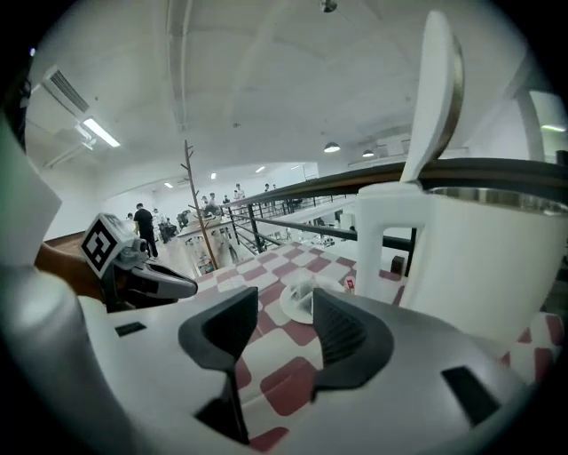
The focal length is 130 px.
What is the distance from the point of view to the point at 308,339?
0.648 feet

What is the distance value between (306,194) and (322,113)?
4.274 meters

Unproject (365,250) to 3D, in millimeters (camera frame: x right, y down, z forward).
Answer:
(76, 24, 115)

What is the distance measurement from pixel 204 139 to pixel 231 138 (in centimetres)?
79.6

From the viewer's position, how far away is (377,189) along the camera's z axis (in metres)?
0.096

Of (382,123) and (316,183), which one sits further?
(382,123)

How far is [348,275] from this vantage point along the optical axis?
1.137 feet

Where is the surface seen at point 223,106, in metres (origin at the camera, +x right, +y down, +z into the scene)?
(-1.500, -2.869, 2.409)

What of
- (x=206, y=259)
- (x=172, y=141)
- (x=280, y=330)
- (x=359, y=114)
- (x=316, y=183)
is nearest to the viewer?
(x=280, y=330)

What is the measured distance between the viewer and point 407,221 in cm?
8.2

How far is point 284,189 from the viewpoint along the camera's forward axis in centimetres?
74.9

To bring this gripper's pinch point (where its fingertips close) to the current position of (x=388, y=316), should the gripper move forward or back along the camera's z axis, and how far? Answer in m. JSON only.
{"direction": "back", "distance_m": 0.059}

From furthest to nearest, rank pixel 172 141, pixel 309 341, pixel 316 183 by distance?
pixel 172 141 → pixel 316 183 → pixel 309 341

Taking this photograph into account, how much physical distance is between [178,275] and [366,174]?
0.520m

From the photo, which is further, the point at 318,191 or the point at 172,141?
the point at 172,141

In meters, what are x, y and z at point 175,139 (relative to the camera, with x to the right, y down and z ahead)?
(-3.085, -2.413, 2.714)

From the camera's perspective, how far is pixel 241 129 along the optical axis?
3328 mm

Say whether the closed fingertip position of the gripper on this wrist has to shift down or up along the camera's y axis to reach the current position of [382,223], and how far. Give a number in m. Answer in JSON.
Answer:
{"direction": "up", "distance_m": 0.054}

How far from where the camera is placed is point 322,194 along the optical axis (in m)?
0.537

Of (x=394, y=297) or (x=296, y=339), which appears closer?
(x=296, y=339)

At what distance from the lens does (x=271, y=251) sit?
61.8 cm

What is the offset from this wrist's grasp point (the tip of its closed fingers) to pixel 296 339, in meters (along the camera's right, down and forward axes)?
(0.028, 0.156, 0.095)

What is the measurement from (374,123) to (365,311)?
5.813 m

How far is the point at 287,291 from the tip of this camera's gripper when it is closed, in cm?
24.6

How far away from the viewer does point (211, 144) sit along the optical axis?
3425 mm

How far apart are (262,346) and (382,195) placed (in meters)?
0.294

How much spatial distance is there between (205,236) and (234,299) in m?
1.417
